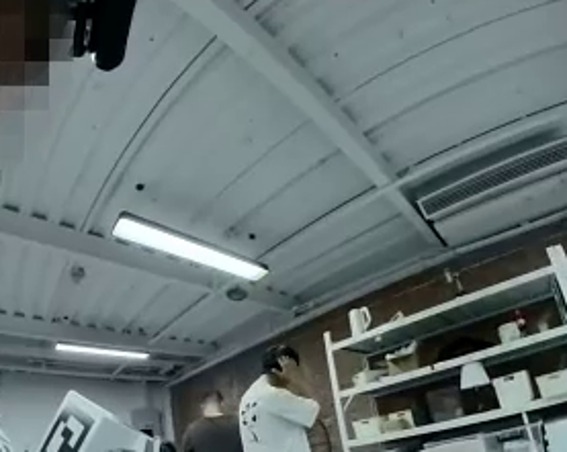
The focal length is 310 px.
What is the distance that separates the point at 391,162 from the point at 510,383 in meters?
1.786

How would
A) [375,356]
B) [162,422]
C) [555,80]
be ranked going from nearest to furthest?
[555,80] < [375,356] < [162,422]

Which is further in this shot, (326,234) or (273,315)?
(273,315)

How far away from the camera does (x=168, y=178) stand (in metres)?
2.331

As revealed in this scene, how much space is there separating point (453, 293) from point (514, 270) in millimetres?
603

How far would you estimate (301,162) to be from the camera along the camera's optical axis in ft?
7.443

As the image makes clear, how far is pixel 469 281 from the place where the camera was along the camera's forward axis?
7.971 ft

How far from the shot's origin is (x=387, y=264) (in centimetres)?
327.9

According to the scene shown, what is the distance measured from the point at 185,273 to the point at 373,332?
1.850m

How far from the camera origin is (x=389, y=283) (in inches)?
118.83

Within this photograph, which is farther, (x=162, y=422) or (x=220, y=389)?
(x=162, y=422)

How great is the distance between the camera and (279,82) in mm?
1636

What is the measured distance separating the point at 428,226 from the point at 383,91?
48.98 inches

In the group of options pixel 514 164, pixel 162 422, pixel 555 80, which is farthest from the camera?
pixel 162 422

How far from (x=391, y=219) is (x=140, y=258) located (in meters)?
2.232

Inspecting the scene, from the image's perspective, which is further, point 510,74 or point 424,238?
point 424,238

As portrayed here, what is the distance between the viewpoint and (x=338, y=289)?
3.357 meters

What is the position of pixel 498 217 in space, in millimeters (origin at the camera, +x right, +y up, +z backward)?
(1693, 183, -2195)

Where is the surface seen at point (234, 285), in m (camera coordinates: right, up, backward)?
(-0.453, -0.513, -2.933)

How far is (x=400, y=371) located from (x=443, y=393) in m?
0.374

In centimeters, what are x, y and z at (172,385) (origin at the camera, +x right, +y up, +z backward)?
(-223.7, -273.3, -553.5)

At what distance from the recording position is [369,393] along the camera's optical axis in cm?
229.9

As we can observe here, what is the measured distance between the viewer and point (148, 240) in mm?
2109
